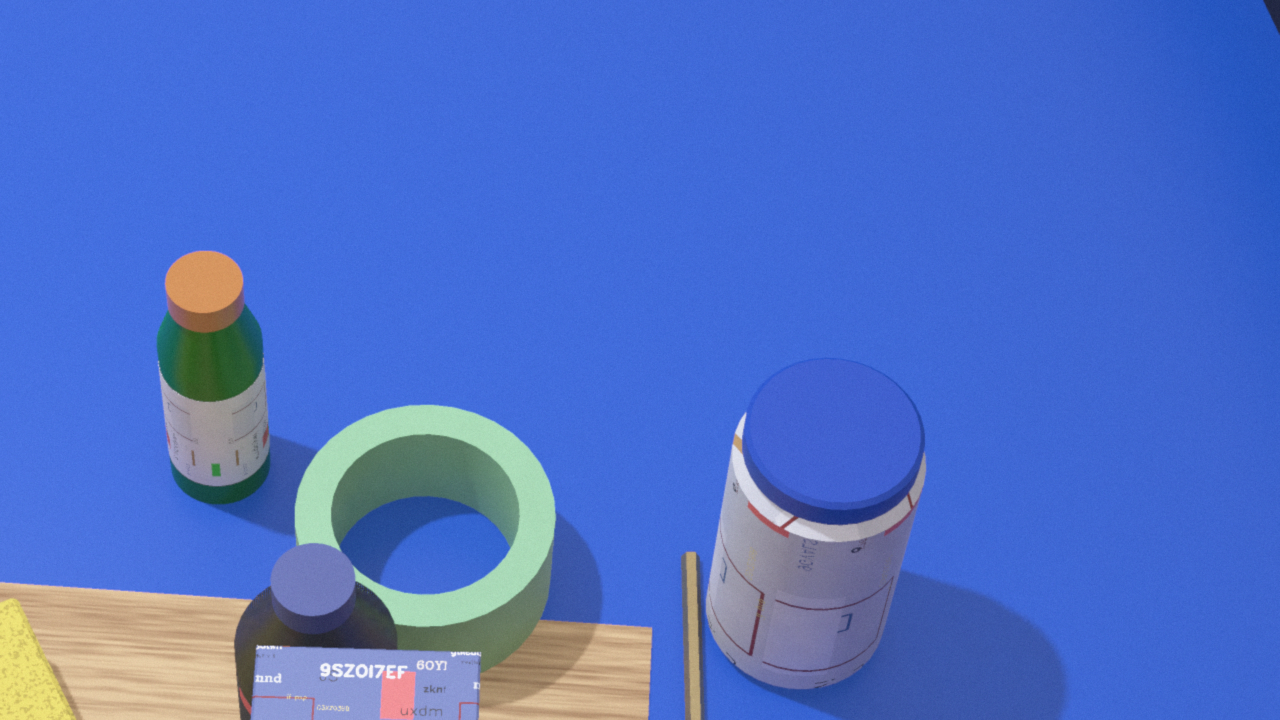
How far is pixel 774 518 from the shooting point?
3.623 ft

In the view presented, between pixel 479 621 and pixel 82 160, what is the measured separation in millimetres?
322

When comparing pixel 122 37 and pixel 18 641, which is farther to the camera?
pixel 122 37

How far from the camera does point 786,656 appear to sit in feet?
3.858

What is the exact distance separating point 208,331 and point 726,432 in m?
0.247

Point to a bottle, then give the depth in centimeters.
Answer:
(213, 381), 116.0 centimeters

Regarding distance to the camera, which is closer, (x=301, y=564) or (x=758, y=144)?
(x=301, y=564)

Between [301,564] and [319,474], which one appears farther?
[319,474]

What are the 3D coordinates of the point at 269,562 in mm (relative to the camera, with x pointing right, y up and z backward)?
(-154, -84, -1221)

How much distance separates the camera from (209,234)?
1.315 m

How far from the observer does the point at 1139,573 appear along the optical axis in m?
1.246

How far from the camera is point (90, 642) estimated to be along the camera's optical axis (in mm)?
1192

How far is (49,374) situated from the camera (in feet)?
4.155

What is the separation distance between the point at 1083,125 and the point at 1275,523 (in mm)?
227

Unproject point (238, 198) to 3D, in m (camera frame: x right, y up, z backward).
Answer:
(-0.182, 0.073, -1.328)

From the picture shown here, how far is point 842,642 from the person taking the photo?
3.840ft

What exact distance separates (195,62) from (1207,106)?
18.86 inches

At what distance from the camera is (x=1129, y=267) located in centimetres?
134.0
